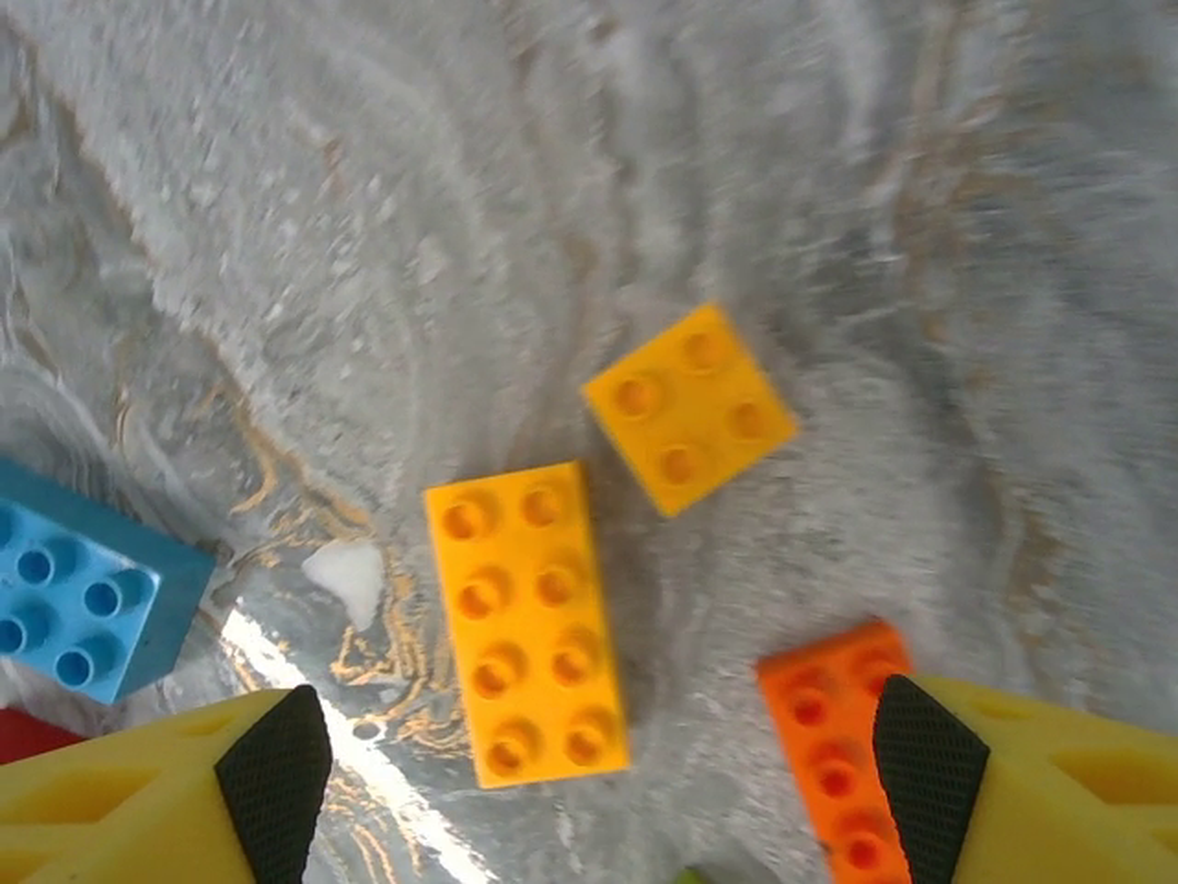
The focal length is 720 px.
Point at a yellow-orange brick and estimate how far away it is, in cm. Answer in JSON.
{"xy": [512, 538], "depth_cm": 14.5}
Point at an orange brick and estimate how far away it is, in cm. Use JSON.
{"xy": [819, 689], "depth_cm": 14.9}
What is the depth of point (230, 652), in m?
0.171
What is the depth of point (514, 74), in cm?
16.2
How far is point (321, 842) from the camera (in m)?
0.171
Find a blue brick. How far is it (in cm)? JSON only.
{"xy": [100, 593], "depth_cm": 15.1}
